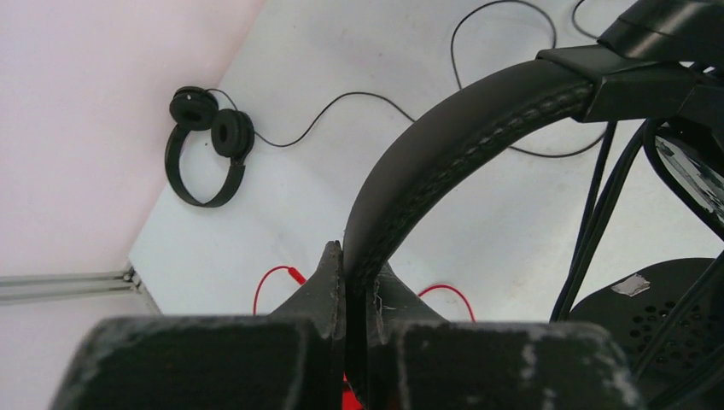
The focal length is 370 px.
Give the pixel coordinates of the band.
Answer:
(460, 144)

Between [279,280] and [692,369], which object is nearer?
[692,369]

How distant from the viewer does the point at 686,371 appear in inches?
5.74

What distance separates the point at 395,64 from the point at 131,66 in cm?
36.4

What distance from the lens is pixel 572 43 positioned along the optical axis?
0.36 metres

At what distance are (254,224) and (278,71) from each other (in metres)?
0.23

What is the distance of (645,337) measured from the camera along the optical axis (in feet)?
0.52

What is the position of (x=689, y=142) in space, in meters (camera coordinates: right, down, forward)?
(0.093, -0.018, 0.104)

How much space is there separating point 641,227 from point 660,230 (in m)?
0.01

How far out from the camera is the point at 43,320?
1.812 feet

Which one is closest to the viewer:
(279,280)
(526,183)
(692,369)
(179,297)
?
(692,369)

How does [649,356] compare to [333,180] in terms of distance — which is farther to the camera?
[333,180]

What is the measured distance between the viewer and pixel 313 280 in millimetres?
102

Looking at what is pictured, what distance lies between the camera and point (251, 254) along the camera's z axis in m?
0.53

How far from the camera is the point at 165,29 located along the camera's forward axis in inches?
19.88

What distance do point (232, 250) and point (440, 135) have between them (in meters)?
0.51

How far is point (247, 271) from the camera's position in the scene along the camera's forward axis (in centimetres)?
52.5

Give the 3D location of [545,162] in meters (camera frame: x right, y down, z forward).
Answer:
(0.176, -0.042, 0.357)
